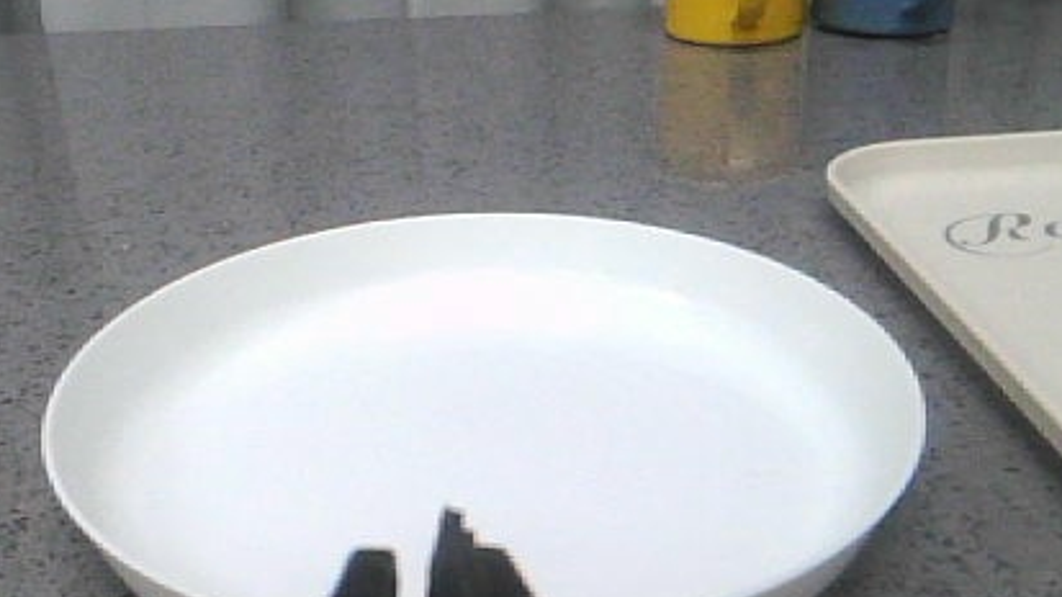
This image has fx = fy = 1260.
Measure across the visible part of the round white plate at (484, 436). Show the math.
Physical span ≈ 16.8 cm
Opposite edges: (43, 424), (919, 464)
Apparent span = √((919 − 43)² + (464 − 424)²) = 877 px
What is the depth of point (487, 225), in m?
0.356
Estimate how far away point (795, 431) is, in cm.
27.5
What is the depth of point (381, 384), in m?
0.310
